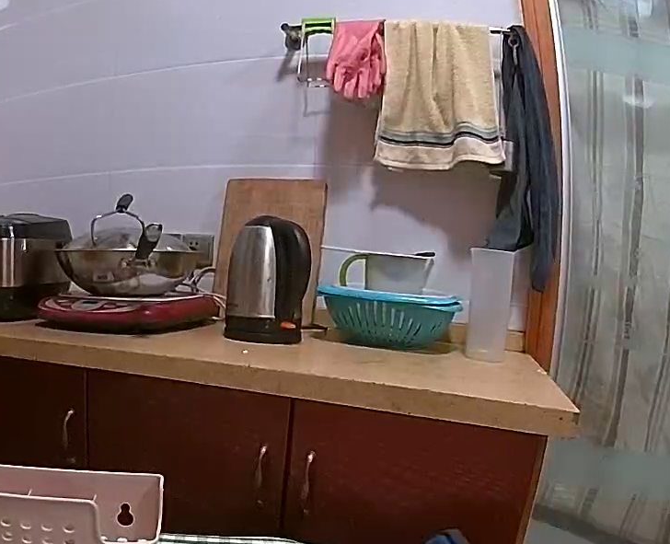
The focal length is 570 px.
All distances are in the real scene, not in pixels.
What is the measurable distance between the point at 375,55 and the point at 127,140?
731 mm

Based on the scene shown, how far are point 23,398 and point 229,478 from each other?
430 millimetres

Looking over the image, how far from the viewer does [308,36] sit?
4.404 feet

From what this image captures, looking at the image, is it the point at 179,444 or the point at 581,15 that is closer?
the point at 179,444

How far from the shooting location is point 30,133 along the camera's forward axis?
157.3cm

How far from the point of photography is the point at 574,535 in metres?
1.48

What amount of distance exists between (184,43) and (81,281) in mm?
772

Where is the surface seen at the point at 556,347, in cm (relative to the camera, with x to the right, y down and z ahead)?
(53.0, 15.1, 126.3)

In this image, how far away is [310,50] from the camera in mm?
1367

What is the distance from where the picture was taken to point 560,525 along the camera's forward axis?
1.49 m

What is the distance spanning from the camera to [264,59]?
4.656 feet

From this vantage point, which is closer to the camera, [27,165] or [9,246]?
[9,246]

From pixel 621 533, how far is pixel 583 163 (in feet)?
3.51

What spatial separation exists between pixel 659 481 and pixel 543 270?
84.3 centimetres

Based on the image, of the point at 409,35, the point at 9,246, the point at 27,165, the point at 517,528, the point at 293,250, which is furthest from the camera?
the point at 27,165

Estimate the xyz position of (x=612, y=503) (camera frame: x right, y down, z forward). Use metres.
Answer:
(0.876, 0.619, 1.458)

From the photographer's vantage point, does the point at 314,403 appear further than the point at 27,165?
No

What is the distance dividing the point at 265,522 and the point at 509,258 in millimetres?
654

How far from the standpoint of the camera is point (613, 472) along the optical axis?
4.797 ft

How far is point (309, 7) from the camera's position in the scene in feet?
4.57

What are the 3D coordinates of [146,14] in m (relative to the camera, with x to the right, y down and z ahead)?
(-0.495, -0.785, 1.489)

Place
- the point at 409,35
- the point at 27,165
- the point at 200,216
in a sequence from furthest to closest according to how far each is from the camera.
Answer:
the point at 27,165
the point at 200,216
the point at 409,35

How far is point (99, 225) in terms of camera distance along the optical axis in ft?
3.39
